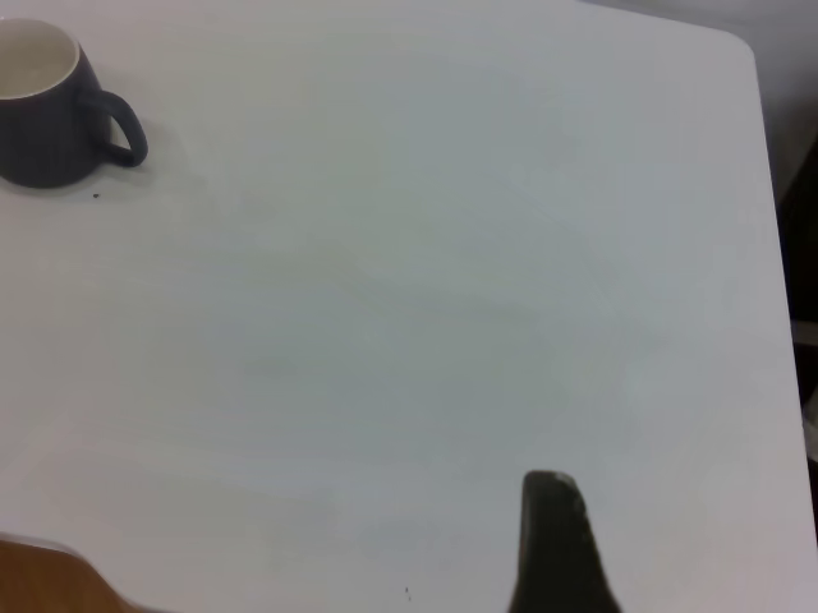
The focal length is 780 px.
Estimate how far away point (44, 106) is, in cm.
50.2
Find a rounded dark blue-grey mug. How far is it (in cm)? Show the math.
Position in the image: (58, 111)
Opposite edges: (74, 38), (74, 181)
Span in pixels = 181 - 38 = 143 px
Physical span ≈ 9.9 cm
Depth = focal length × physical span / span in pixels = 780 × 9.9 / 143 = 54.0 cm
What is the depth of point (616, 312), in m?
0.564
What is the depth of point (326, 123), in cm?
62.8
